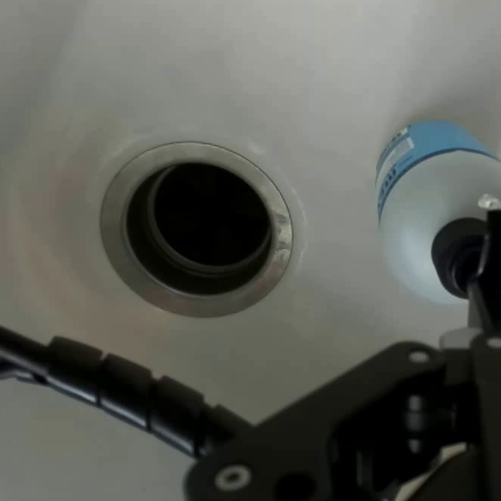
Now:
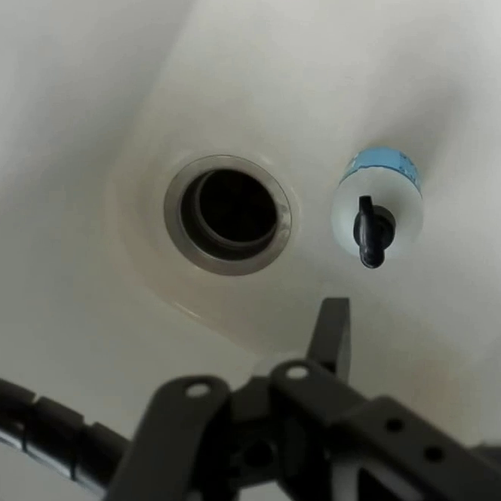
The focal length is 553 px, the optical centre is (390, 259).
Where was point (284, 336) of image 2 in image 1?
[279, 394]
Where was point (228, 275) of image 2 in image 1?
[202, 316]
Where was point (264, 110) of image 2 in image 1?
[251, 71]
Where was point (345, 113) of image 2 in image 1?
[375, 75]
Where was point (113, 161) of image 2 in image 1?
[15, 153]
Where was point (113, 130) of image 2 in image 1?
[12, 104]
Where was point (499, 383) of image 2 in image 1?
out of view
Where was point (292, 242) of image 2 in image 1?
[293, 267]
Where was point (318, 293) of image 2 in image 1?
[332, 335]
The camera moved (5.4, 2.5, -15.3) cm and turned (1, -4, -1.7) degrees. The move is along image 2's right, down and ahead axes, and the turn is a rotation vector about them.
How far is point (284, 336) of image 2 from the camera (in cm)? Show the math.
Same point in image 1: (279, 394)
Lens distortion: small
Without the rotation = (279, 394) rotated by (-1, 4, 1.7) degrees = (314, 400)
Shift in y = 400 - 336 = 64 px
Pixels from centre = 400 - 259 = 141 px
Depth = (focal length × move down - pixels from centre × move ahead) / shift = (553 × 2.5 - 141 × (-15.3)) / 64 = (1382.5 - (-2157.3)) / 64 = 3539.8 / 64 = 55.3 cm
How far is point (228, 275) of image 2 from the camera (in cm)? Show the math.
Same point in image 1: (202, 316)
Lens distortion: small
Without the rotation = (202, 316) rotated by (-1, 4, 1.7) degrees = (242, 320)
Shift in y = 320 - 275 = 45 px
Pixels from centre = 320 - 259 = 61 px
Depth = (focal length × move down - pixels from centre × move ahead) / shift = (553 × 2.5 - 61 × (-15.3)) / 45 = (1382.5 - (-933.3)) / 45 = 2315.8 / 45 = 51.5 cm
